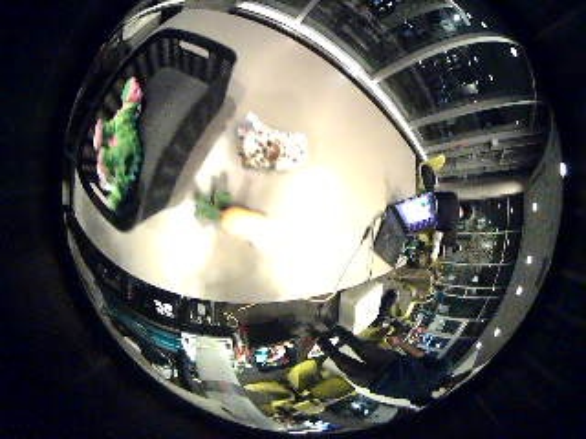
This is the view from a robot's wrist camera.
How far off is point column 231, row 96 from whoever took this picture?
0.294m

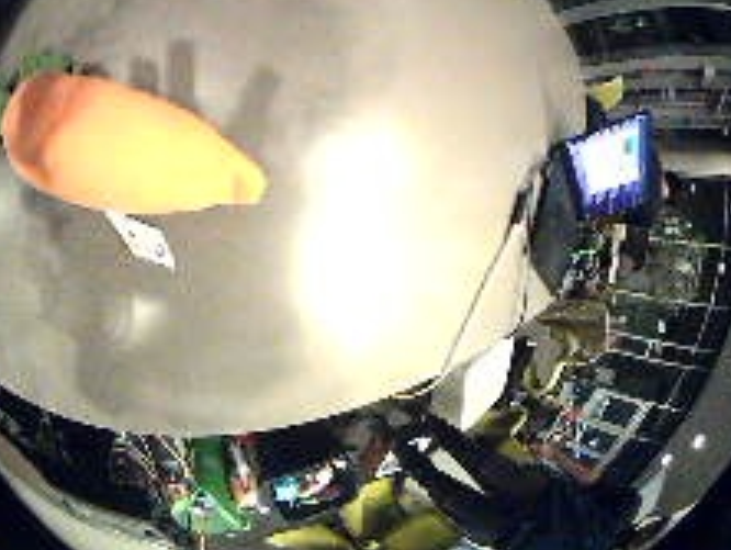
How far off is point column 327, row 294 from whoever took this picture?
0.202m

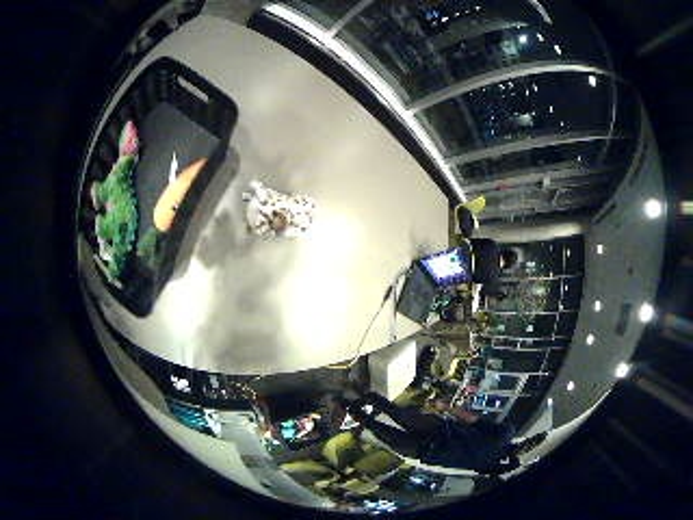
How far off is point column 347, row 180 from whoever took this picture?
0.517m

